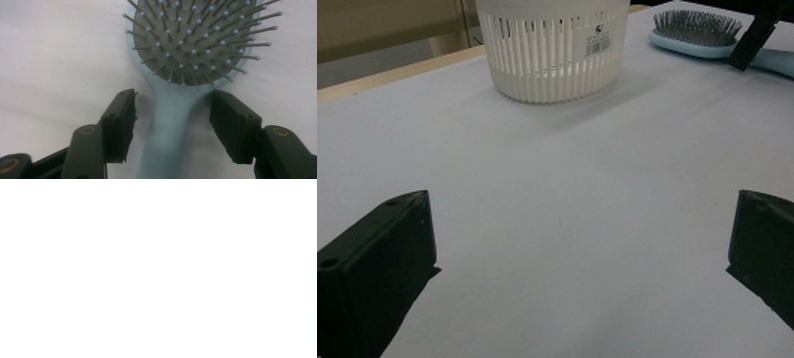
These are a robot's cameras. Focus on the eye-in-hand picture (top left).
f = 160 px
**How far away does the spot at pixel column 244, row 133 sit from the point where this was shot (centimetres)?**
6.5 cm

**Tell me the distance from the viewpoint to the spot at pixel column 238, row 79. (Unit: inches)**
4.3 in

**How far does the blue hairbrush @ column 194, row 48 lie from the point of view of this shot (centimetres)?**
8.1 cm

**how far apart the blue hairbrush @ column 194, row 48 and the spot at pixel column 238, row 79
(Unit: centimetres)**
4.8 cm

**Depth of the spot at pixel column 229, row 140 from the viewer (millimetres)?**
72 mm

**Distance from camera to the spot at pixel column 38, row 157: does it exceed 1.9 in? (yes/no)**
Yes

